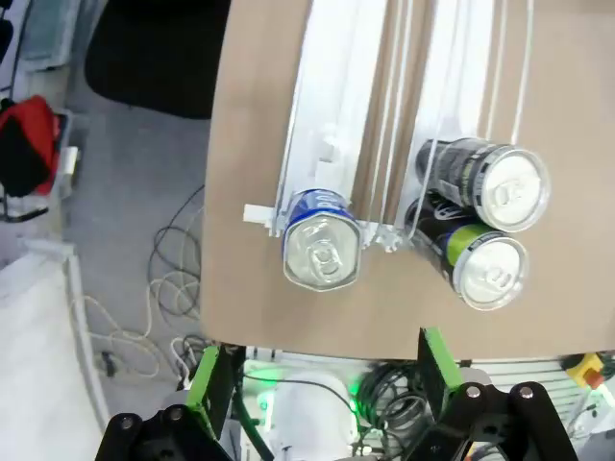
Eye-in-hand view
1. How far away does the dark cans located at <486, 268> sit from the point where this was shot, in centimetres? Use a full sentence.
The dark cans located at <486, 268> has a depth from the camera of 21.2 centimetres.
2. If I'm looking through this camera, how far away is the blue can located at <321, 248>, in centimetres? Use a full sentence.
From where the picture was taken, the blue can located at <321, 248> is about 20.9 centimetres away.
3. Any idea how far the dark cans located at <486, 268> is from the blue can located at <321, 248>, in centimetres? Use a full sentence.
A string stretched from the dark cans located at <486, 268> to the blue can located at <321, 248> would measure 11.2 centimetres.
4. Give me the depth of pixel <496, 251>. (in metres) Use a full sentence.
The distance between the lens and pixel <496, 251> is 0.209 metres.
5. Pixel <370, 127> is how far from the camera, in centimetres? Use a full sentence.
Pixel <370, 127> sits 32.6 centimetres from the camera.
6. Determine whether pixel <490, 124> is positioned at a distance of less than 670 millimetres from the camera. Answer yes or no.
Yes.
